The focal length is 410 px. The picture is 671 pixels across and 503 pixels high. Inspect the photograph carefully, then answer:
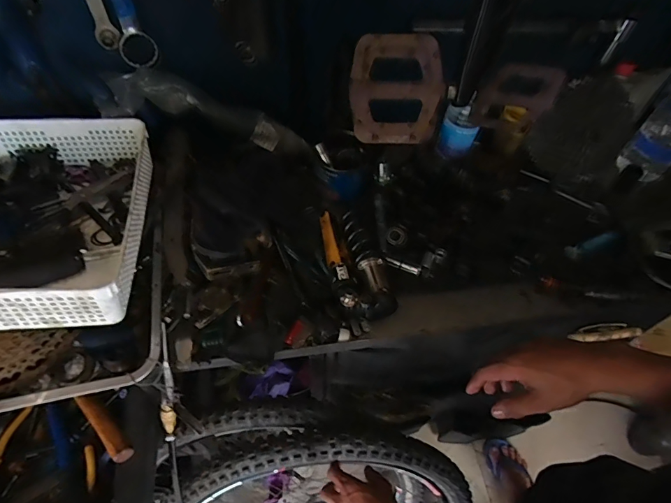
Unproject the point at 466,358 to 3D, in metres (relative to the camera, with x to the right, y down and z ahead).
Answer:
(0.239, 0.196, 0.744)

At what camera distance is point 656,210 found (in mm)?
803

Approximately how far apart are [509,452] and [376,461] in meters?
0.771

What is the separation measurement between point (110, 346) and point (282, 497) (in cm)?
63.1

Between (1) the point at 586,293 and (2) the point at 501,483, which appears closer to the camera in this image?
(1) the point at 586,293

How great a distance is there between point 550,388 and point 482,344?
0.820ft

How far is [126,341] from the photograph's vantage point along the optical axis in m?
0.526

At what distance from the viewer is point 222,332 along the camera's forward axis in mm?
595

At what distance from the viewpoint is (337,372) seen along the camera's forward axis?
30.44 inches

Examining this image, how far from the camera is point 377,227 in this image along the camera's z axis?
0.728m

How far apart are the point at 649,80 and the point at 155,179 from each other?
3.072ft

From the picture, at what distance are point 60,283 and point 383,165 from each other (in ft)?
1.796

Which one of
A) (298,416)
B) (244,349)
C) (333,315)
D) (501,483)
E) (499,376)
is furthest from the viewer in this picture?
(501,483)

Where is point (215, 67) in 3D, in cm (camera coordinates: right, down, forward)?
(-19.0, -29.2, 64.6)

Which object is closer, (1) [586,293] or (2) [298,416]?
(1) [586,293]

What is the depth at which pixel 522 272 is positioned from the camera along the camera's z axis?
26.58 inches

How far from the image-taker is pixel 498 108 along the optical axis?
549 millimetres

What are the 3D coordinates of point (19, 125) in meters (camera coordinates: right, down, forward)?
(-0.478, -0.191, 0.616)

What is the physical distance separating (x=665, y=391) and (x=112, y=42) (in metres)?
0.808

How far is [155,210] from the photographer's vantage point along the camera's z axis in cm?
62.7

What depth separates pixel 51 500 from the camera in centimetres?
69.0

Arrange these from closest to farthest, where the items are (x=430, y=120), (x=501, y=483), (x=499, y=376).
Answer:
(x=430, y=120) → (x=499, y=376) → (x=501, y=483)
